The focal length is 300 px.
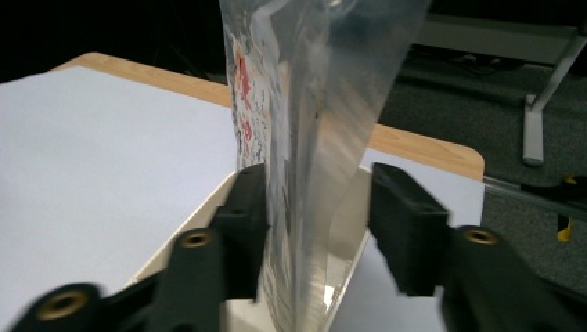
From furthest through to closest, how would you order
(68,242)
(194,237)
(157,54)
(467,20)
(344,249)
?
(157,54)
(467,20)
(68,242)
(344,249)
(194,237)

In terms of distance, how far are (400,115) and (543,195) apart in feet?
2.15

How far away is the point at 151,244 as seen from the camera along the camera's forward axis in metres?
0.30

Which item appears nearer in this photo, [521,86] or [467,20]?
[467,20]

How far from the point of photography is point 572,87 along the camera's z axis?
1582 millimetres

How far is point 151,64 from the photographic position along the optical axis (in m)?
1.54

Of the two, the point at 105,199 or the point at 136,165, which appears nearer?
the point at 105,199

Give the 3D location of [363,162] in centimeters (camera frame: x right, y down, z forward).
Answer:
(8.5, -0.4, 36.4)

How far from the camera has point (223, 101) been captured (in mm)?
480

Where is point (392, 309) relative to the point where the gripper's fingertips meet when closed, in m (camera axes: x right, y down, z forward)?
(0.074, 0.112, 0.136)

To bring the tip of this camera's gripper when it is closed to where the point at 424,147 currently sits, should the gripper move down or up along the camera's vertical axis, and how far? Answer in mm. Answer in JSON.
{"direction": "up", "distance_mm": 31}

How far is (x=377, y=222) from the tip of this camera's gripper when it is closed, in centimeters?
2.9

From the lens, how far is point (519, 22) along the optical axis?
1.30 m

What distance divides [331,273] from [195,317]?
234mm

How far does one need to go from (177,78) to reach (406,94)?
1349 mm

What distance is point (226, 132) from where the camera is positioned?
41.5 cm

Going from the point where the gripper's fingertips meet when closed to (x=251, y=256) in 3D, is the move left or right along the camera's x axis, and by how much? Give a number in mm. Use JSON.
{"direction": "left", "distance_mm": 19}

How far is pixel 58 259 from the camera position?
0.29m

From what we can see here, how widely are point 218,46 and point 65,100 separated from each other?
124.2 centimetres

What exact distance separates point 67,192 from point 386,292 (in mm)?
366

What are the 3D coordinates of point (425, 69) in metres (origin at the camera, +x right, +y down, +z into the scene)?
(0.783, -0.569, 1.769)

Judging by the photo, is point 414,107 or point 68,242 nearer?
point 68,242

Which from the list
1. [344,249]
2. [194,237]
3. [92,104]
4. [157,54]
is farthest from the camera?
[157,54]

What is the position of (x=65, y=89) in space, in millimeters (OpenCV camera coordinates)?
(-393, -133, 517)

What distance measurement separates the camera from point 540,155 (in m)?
1.21

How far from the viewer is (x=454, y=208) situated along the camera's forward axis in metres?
0.31

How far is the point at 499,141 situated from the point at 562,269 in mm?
588
